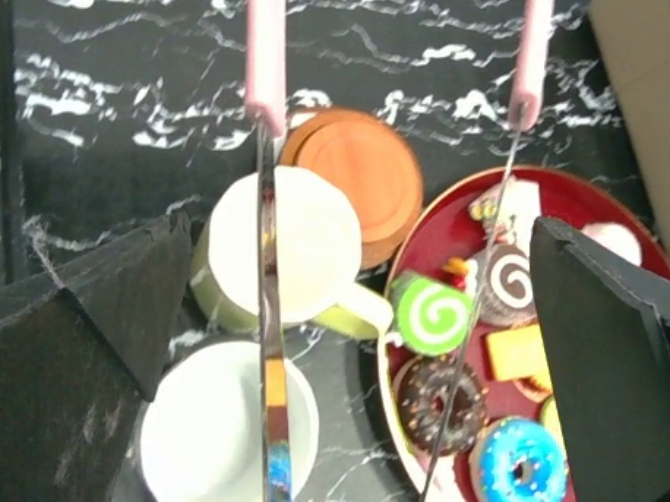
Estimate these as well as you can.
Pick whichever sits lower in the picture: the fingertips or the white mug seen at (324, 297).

The white mug seen at (324, 297).

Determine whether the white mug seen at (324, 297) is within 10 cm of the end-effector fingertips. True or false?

false

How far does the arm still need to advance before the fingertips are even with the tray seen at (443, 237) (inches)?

7.4 in.

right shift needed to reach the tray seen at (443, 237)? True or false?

true

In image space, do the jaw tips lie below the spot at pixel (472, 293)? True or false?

False.

